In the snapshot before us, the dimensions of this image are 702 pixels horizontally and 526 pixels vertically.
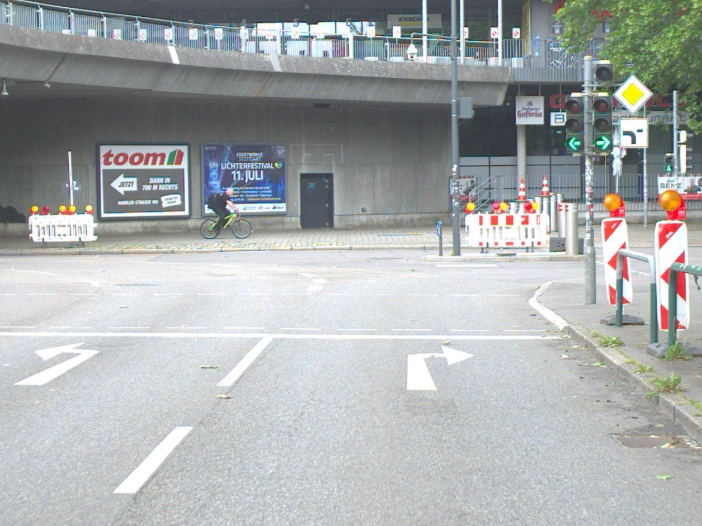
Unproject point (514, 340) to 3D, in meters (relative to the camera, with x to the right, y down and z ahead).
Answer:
(1.87, 0.88, 21.87)

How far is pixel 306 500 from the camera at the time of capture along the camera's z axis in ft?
33.1

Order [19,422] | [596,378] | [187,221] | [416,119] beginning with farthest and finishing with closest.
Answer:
[416,119], [187,221], [596,378], [19,422]

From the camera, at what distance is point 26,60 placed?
58.0 meters

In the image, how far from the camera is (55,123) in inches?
2703

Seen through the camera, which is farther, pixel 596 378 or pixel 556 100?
pixel 556 100

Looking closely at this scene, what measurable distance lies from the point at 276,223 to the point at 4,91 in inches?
621

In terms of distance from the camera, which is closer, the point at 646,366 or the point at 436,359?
the point at 646,366

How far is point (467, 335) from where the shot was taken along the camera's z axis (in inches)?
901

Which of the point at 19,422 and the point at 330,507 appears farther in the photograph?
the point at 19,422

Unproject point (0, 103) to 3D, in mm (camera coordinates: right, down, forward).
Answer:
(-10845, -4920, 59801)

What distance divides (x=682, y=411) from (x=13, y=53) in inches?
1785

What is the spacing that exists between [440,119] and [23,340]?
56.7m

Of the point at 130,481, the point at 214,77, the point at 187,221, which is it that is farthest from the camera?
the point at 187,221

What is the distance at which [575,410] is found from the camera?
1459cm

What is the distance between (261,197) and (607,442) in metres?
59.7

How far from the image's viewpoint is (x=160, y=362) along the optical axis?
18431mm

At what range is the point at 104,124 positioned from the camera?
6873cm

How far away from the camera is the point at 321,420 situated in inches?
548

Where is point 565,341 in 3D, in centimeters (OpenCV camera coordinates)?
(244, 89, 2179)

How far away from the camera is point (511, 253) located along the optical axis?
4776 cm

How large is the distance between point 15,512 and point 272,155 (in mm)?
63342

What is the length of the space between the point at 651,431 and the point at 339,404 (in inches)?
103
